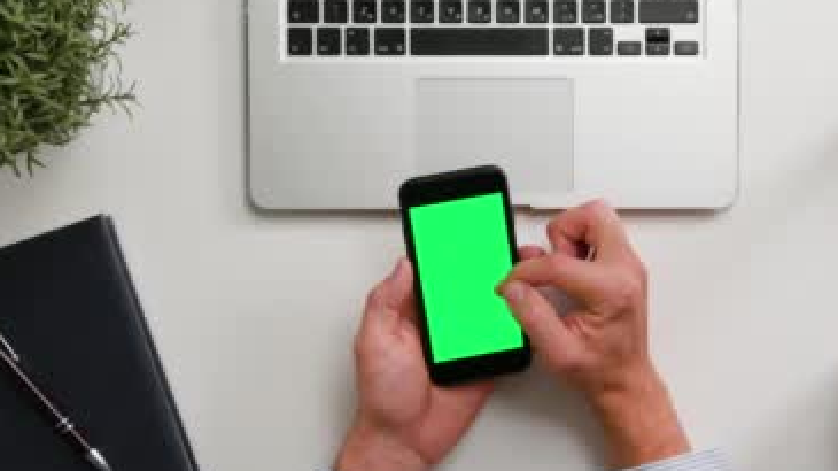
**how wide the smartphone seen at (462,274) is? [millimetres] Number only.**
62

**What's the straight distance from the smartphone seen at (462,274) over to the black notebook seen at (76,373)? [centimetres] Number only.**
26.1

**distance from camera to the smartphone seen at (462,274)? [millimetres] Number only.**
736

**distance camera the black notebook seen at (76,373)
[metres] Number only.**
0.737

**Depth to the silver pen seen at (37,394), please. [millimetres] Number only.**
729

